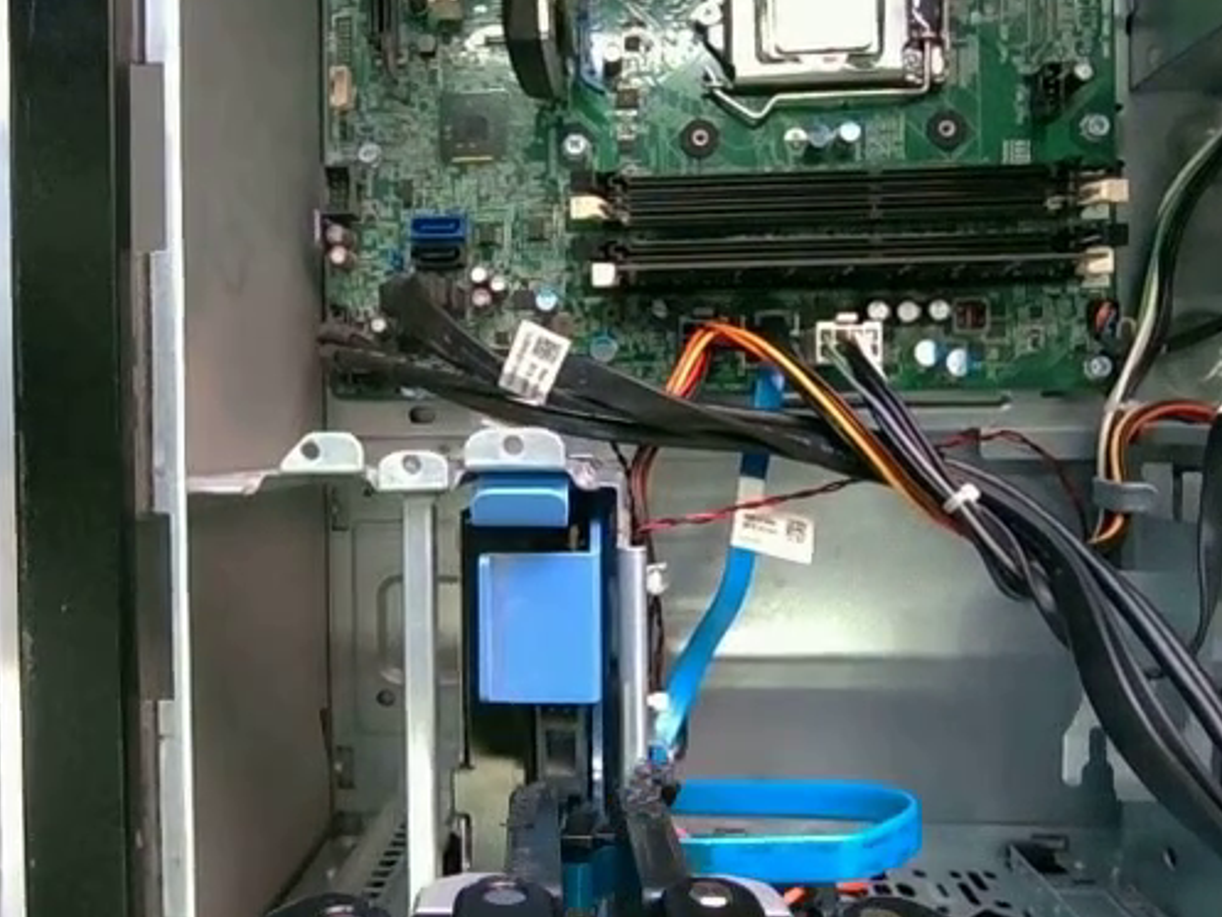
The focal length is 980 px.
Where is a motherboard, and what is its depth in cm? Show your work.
Pixel: (657, 89)
Edge pixels: (325, 119), (1117, 119)
Size in pixels = 1117 - 325 = 792 px
Physical size ~ 24.4 cm
Depth = focal length * physical size / size in pixels = 980 * 24.4 / 792 = 30.2 cm
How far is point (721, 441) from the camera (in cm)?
25.1
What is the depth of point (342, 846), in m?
0.303
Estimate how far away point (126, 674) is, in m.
0.161
